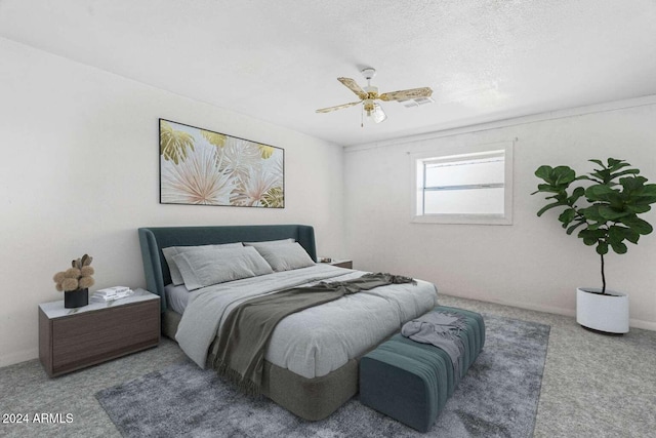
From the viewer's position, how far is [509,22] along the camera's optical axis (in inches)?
85.6

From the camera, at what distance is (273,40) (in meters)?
2.45

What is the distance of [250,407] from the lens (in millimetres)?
2002

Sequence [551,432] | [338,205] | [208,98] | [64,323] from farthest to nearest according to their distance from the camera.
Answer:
[338,205]
[208,98]
[64,323]
[551,432]

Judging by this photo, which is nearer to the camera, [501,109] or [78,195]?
[78,195]

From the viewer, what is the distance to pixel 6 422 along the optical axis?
1.85 metres

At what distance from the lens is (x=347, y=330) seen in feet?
6.87

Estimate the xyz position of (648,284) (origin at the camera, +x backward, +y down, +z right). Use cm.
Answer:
(-351, 74, 359)

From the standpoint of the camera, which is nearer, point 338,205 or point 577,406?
point 577,406

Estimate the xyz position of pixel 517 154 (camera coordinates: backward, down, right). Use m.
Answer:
(-4.28, -0.88, 2.59)

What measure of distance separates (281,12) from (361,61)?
33.8 inches

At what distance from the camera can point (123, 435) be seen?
1.73m

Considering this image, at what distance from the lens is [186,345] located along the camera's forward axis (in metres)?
2.56

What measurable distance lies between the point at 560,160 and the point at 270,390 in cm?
430

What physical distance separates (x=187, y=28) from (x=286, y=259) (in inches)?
99.5

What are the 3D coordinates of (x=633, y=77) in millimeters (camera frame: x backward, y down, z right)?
(-3018, -1365, 2952)

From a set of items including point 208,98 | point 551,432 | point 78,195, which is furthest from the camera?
point 208,98

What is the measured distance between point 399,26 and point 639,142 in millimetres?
3323

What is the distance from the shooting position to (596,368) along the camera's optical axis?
101 inches

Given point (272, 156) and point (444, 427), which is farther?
point (272, 156)

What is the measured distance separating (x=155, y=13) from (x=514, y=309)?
4.96 m

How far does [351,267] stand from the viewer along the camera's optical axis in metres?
5.01

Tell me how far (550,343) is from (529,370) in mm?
813
